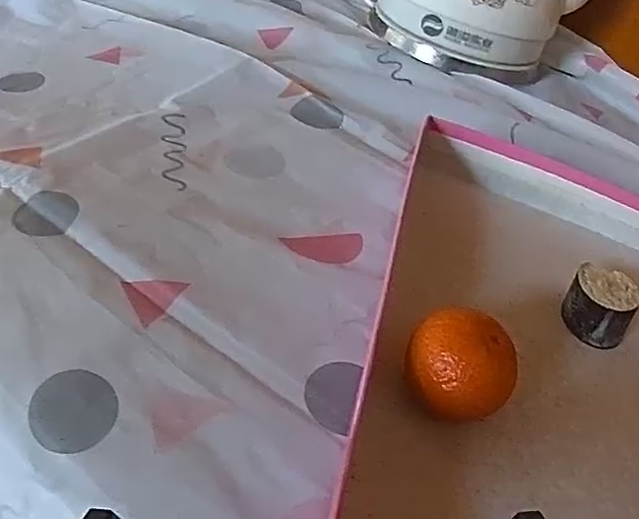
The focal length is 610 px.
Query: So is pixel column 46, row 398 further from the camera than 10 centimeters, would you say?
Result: yep
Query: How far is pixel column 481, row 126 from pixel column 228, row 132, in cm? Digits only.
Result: 15.7
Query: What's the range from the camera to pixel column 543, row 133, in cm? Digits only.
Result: 36.8
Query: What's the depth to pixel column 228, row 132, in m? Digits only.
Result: 0.322
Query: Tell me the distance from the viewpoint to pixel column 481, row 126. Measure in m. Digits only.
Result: 0.366
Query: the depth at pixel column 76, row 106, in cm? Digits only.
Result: 32.0
